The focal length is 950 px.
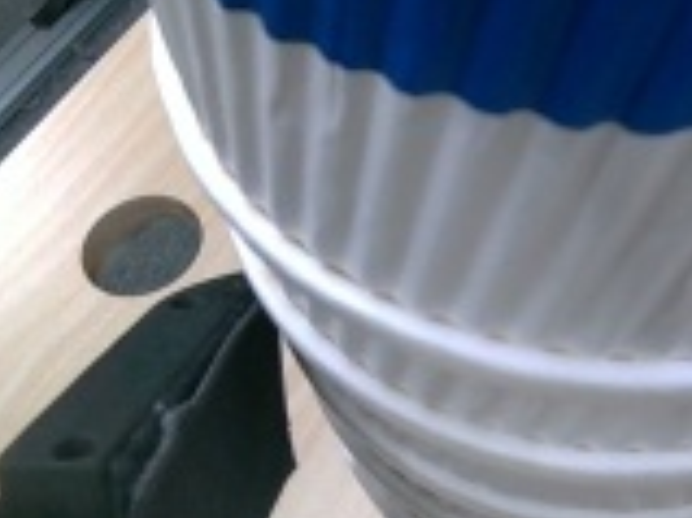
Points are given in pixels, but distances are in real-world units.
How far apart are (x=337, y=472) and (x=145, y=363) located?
27.0 centimetres

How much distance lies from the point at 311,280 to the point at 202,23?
1.8 centimetres

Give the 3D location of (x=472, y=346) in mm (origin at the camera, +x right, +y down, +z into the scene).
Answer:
(8, 6, 60)

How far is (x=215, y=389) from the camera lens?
83 mm

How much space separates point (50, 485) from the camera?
7.1 centimetres

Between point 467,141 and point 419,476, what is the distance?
0.128 ft

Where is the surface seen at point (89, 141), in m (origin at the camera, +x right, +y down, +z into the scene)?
(-0.111, -0.052, 0.449)

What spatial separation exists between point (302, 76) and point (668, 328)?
0.026 meters

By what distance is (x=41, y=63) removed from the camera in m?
1.444

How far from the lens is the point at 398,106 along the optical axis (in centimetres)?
4.9

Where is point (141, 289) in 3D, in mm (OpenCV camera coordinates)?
(-80, 12, 406)

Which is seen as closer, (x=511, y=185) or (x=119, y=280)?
(x=511, y=185)

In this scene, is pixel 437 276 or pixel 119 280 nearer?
pixel 437 276

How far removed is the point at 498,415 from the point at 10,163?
0.417 metres

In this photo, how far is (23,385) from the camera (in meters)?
0.388

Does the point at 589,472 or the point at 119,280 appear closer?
the point at 589,472

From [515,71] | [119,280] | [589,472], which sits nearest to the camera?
[515,71]

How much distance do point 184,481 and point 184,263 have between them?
335 mm

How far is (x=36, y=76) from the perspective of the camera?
1.435m

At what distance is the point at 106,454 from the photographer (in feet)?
0.234

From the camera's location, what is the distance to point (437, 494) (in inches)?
3.17

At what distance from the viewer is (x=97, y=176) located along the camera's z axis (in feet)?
1.438

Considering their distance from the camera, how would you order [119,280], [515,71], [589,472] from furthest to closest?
[119,280] > [589,472] > [515,71]
